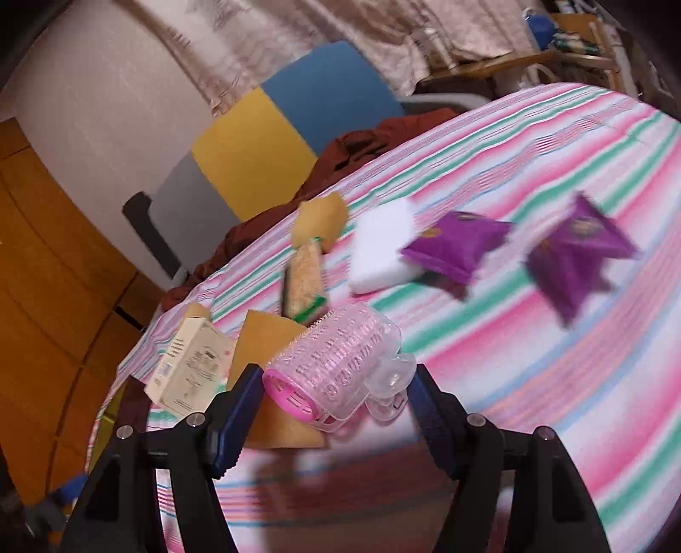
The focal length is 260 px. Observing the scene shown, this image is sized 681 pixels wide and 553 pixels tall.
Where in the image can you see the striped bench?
[553, 383]

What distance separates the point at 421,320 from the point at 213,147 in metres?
1.032

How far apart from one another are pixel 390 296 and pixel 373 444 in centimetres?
10.3

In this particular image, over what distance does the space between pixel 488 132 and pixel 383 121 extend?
1.381 feet

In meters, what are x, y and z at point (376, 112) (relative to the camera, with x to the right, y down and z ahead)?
(0.149, -0.662, 0.754)

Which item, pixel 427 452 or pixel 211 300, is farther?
pixel 211 300

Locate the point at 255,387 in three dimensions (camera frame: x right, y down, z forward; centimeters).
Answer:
(-3.2, 3.7, 9.9)

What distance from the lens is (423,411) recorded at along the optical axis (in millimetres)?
88

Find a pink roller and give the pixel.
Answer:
(336,361)

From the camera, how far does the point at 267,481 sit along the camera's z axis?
0.443 ft

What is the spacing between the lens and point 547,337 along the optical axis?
9.8 centimetres

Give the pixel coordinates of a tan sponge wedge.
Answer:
[272, 340]

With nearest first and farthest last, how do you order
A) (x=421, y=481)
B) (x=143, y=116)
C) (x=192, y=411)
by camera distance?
(x=421, y=481) → (x=192, y=411) → (x=143, y=116)

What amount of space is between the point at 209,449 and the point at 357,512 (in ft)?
0.281

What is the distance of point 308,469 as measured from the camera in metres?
0.128

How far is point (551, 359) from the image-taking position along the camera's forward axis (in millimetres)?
91

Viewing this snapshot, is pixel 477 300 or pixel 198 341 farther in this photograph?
pixel 198 341

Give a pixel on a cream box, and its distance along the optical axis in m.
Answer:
(191,369), 0.211 m

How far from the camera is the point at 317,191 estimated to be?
1.484ft

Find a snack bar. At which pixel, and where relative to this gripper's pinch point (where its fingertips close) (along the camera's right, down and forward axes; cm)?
[304,276], offset (-2.7, -5.5, 9.6)

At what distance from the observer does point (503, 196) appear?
17.7 cm

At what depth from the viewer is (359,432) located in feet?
0.426

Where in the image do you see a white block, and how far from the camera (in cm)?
[381,251], 19.7 cm
